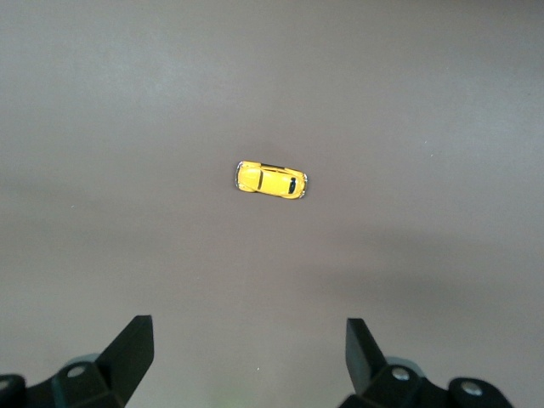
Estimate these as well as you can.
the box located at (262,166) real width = no box in this image
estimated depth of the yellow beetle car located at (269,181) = 0.502 m
